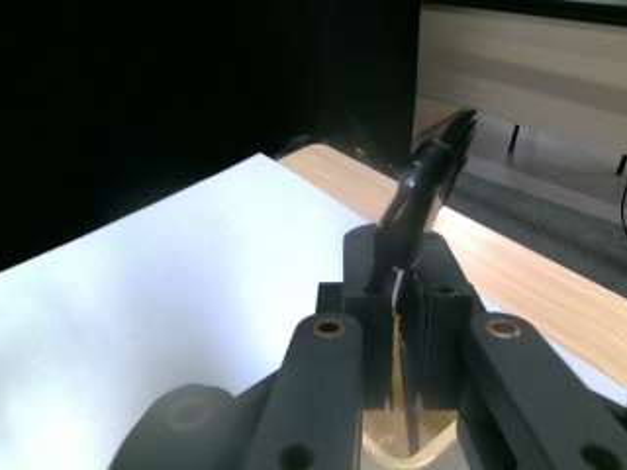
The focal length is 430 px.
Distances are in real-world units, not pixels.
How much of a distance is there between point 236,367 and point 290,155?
0.38 metres

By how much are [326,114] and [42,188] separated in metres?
0.66

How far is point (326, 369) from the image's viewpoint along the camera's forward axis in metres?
0.06

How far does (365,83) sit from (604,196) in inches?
37.77

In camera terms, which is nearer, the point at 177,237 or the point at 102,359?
the point at 102,359

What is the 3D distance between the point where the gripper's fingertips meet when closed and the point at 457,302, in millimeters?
37

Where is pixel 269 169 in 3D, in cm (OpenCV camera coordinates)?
(-5.9, -9.1, 59.4)

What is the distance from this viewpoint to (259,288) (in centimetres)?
42.1

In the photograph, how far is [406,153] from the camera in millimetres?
1417

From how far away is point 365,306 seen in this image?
80 millimetres

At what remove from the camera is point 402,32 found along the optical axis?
1166mm

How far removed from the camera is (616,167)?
152.0 cm

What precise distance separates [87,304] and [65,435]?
142 millimetres

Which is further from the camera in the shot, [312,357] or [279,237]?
[279,237]

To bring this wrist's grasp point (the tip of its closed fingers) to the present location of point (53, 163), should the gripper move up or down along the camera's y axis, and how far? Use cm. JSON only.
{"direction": "up", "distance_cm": 13.8}

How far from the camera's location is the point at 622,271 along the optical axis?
1.15 meters

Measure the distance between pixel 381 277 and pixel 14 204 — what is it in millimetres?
904

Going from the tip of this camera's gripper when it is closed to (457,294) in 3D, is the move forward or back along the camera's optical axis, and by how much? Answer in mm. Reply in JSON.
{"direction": "back", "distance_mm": 36}

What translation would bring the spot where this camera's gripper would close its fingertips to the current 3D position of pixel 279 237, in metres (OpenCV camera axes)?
(-0.056, -0.005, 0.365)

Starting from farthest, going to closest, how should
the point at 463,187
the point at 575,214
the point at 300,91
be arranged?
the point at 463,187, the point at 575,214, the point at 300,91

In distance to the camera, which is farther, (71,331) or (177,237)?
(177,237)

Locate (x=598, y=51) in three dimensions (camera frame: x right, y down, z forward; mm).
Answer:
(787, -507, 1099)

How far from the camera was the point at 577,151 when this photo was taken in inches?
64.42

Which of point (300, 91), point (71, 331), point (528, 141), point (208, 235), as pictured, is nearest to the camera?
point (71, 331)

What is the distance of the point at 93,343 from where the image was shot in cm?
40.4

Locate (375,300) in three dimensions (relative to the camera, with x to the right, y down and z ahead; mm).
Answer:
(12, 12, 80)

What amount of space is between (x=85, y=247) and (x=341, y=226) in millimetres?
305
